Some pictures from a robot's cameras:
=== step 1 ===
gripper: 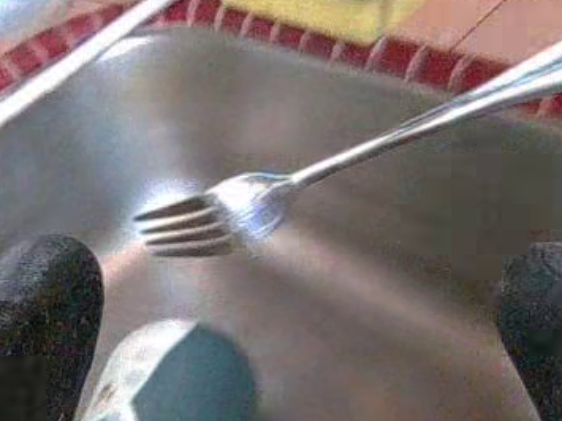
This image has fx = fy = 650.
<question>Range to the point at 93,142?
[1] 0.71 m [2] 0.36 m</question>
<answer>[2] 0.36 m</answer>
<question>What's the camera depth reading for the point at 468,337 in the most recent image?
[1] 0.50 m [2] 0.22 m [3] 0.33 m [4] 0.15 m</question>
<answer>[3] 0.33 m</answer>
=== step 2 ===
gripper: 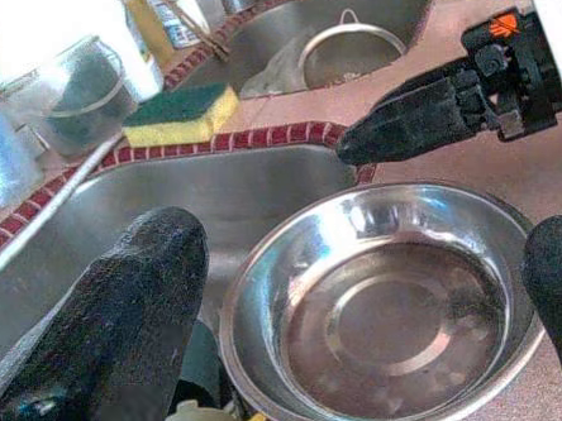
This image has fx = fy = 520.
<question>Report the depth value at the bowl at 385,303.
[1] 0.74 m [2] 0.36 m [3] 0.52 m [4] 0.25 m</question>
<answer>[4] 0.25 m</answer>
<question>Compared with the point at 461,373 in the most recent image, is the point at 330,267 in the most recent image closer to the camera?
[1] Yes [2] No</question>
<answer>[2] No</answer>
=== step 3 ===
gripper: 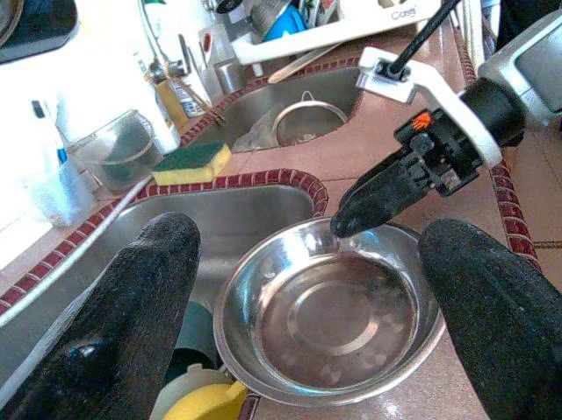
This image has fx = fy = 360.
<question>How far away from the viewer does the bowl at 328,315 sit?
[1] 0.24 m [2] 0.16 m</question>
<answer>[1] 0.24 m</answer>
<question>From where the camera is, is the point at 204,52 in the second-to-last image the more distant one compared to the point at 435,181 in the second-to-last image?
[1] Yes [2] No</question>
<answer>[1] Yes</answer>
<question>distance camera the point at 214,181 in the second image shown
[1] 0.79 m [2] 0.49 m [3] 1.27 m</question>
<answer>[2] 0.49 m</answer>
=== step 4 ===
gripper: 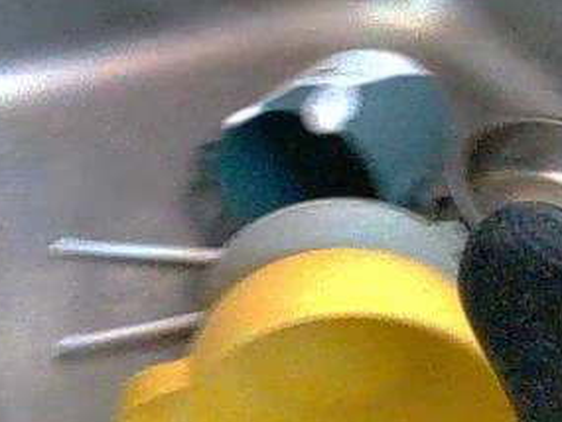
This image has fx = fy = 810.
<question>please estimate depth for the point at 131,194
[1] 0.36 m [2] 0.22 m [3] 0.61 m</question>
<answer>[1] 0.36 m</answer>
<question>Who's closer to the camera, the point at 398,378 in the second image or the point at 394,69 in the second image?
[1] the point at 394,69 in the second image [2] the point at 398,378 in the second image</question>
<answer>[2] the point at 398,378 in the second image</answer>
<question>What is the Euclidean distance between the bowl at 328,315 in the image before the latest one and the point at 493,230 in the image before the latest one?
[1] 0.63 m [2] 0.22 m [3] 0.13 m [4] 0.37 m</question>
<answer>[3] 0.13 m</answer>
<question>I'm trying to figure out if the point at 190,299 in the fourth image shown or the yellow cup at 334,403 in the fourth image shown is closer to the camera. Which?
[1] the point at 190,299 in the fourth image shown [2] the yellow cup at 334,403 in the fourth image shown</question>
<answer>[2] the yellow cup at 334,403 in the fourth image shown</answer>
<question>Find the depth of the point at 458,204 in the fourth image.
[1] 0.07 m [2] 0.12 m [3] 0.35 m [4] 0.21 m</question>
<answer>[3] 0.35 m</answer>
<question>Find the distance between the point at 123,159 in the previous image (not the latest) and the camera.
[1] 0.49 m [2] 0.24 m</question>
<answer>[1] 0.49 m</answer>
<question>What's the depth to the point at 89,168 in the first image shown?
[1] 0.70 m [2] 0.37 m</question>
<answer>[2] 0.37 m</answer>
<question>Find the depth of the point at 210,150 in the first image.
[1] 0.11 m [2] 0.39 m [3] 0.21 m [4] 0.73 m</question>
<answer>[2] 0.39 m</answer>
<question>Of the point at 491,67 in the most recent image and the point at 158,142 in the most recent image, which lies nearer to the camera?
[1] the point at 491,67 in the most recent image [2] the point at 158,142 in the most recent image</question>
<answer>[2] the point at 158,142 in the most recent image</answer>
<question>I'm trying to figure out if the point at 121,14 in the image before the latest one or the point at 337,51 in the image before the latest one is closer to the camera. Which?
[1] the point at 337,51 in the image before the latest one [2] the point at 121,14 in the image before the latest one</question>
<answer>[2] the point at 121,14 in the image before the latest one</answer>
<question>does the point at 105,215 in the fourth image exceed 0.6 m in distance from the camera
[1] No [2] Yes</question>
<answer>[1] No</answer>
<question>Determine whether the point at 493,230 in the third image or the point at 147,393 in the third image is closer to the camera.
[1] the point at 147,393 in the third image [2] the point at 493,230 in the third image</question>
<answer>[1] the point at 147,393 in the third image</answer>
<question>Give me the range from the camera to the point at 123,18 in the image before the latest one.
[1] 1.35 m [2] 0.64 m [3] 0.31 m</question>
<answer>[2] 0.64 m</answer>
